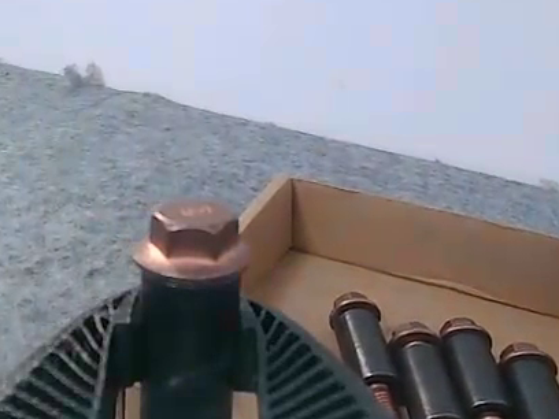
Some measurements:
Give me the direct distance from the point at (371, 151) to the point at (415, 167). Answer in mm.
36 mm
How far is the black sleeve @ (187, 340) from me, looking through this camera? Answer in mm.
108 mm
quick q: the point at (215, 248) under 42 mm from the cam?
no
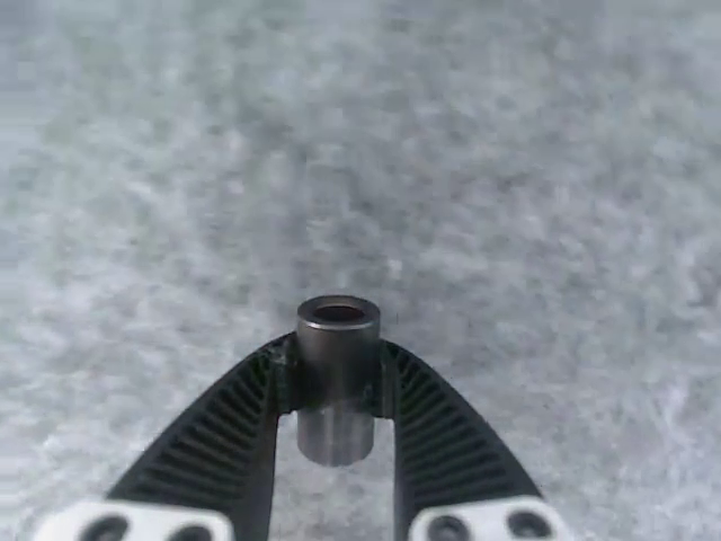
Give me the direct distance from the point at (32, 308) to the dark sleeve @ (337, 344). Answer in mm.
84 mm
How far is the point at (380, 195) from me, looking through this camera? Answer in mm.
121 mm
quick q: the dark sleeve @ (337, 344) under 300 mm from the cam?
yes
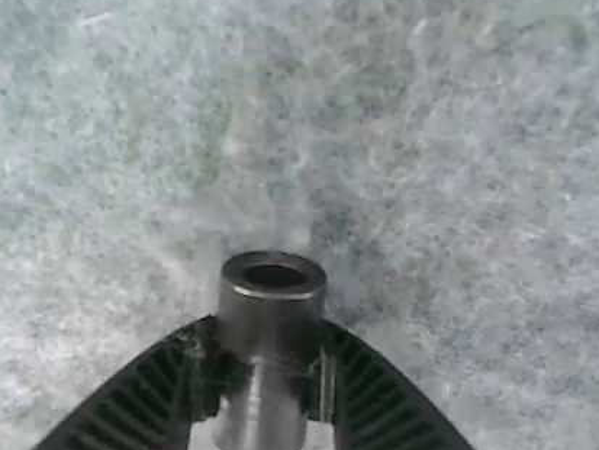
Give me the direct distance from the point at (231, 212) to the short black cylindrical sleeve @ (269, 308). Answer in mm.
26 mm
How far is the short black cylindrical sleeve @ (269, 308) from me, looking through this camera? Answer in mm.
103 mm
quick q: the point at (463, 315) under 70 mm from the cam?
no
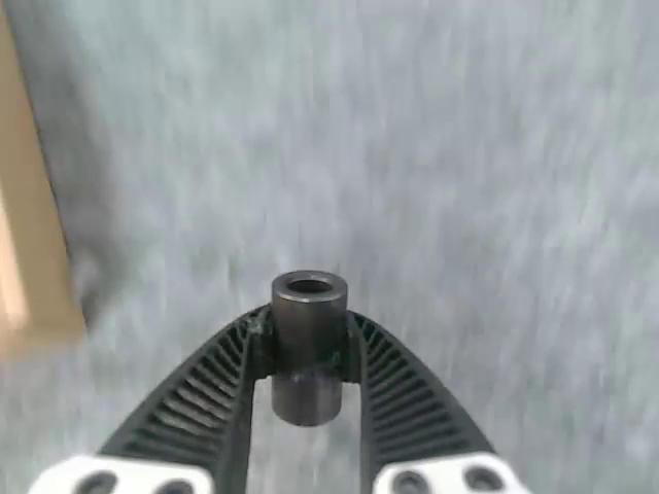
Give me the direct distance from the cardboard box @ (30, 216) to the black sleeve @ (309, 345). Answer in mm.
105 mm
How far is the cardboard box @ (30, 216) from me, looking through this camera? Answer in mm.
149 mm
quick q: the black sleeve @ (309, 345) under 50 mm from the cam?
no
